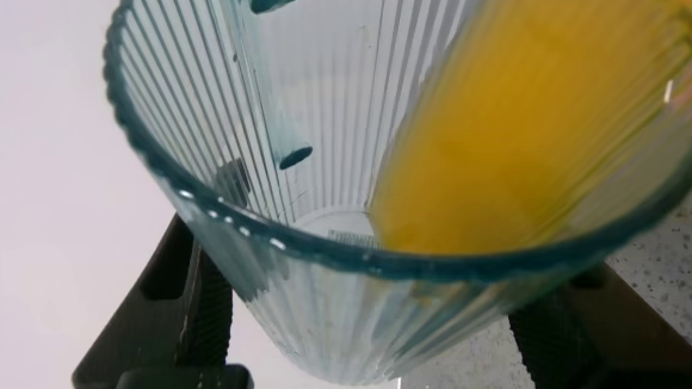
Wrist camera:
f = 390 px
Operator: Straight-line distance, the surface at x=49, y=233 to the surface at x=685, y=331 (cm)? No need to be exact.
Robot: 48cm.
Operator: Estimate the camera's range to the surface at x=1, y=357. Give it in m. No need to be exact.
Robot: 0.37m.
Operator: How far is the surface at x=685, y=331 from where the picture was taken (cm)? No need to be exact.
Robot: 19cm.
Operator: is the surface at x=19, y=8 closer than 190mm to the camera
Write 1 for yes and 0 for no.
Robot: 0
